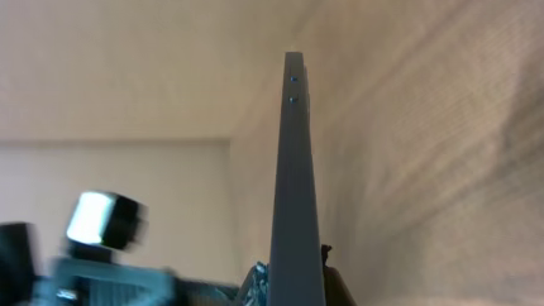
What's the range from the camera to point 494,82? In centimeters, please.
26.4

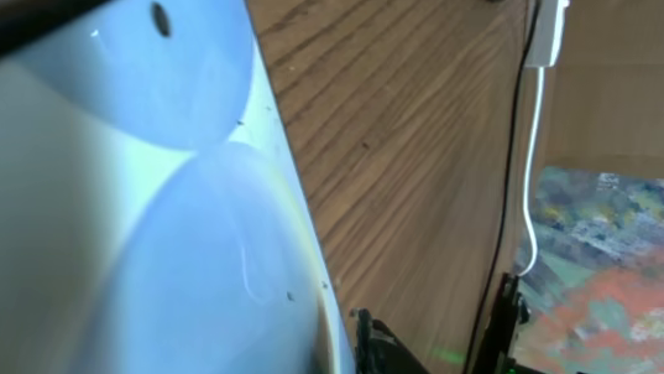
What's the range from the camera to point 446,39? In centimeters, please.
19.4

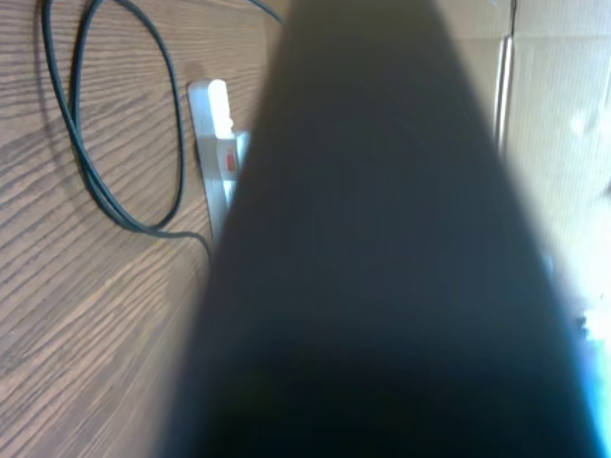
What's the range from the camera to point 67,445? In centimeters, please.
30.3

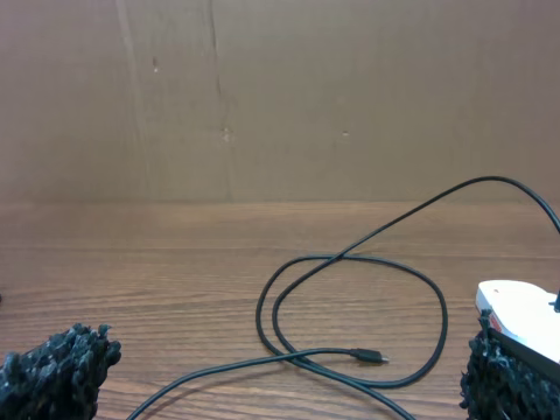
What's the range from the camera to point 421,284? In centimeters, please.
41.5

